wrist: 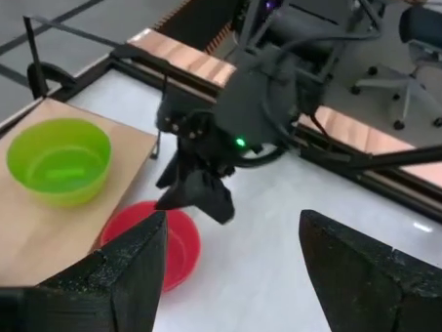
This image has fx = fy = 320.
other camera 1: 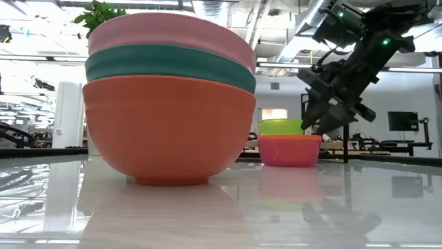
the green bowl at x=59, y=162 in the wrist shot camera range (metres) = 0.414
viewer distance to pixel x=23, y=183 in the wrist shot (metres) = 0.365
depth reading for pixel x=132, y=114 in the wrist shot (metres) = 0.585
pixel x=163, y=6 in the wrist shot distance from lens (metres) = 2.671
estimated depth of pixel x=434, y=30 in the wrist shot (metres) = 2.083
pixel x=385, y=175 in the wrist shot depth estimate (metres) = 0.613
